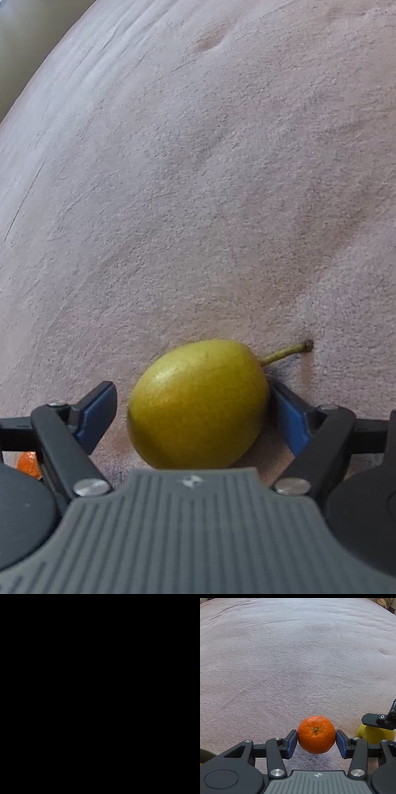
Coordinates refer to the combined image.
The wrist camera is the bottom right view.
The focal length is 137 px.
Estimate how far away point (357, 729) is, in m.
0.20
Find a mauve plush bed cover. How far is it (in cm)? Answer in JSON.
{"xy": [299, 655], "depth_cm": 32.1}
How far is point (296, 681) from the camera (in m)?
0.27
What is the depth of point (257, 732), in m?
0.20
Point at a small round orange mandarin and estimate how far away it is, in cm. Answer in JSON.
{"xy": [316, 734], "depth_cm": 13.3}
